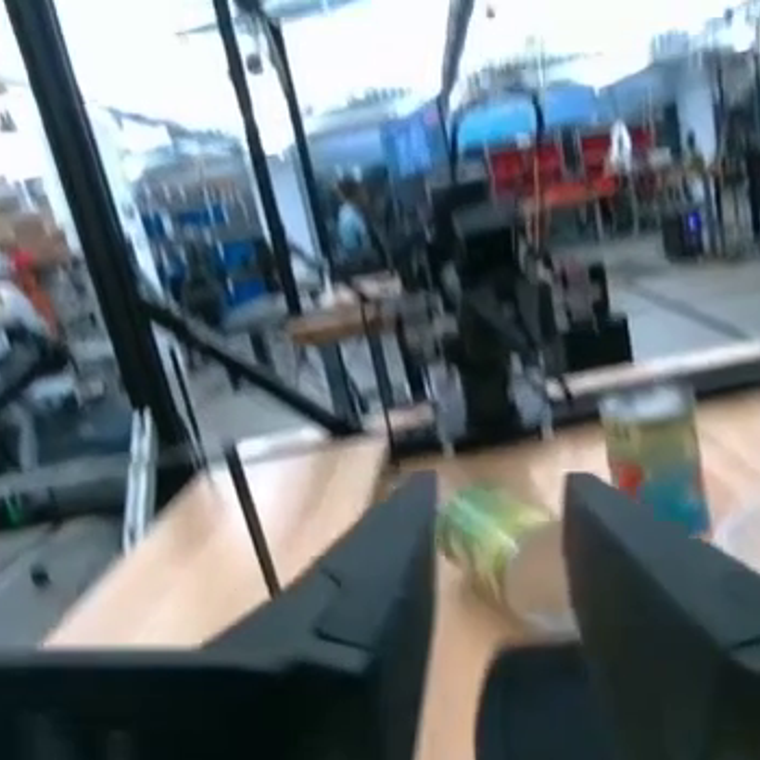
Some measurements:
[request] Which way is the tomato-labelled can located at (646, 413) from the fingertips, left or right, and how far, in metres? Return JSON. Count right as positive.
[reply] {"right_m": 0.127}
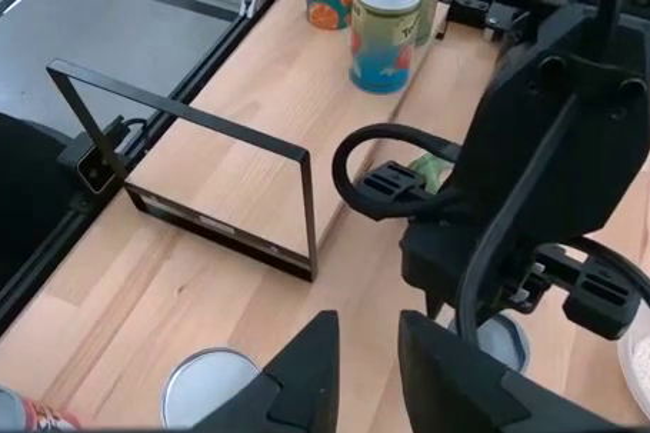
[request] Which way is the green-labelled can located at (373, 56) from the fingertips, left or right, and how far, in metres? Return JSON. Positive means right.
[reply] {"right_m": 0.034}
